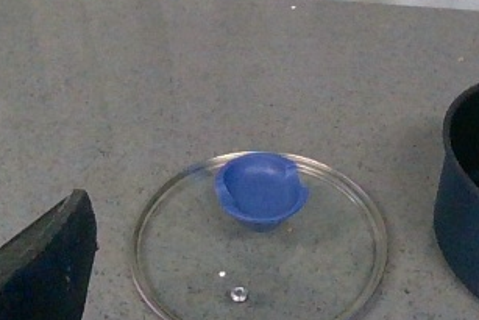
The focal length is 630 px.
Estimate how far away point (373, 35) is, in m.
0.679
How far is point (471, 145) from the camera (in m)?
0.449
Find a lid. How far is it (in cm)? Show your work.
Position in the image: (236, 283)
Endpoints: (133, 251), (386, 251)
Apparent span = 386 − 133 = 253 px
Real span ≈ 16.7 cm
Depth = focal length × real span / apparent span = 630 × 16.7 / 253 = 41.6 cm
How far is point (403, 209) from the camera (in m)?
0.448
